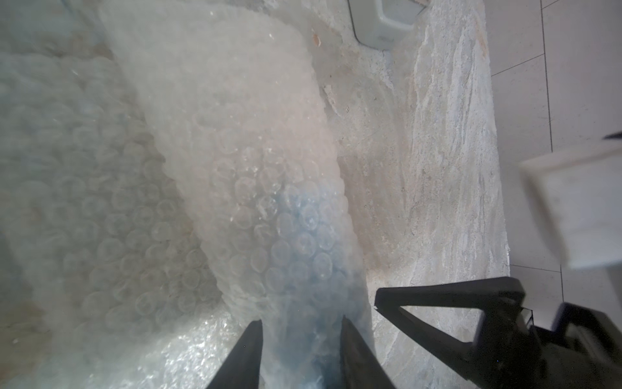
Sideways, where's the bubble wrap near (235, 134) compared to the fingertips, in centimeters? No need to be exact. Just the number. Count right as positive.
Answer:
-3
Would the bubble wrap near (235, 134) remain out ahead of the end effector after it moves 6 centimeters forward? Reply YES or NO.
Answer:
NO
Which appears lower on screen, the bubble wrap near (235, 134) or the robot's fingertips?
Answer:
the robot's fingertips
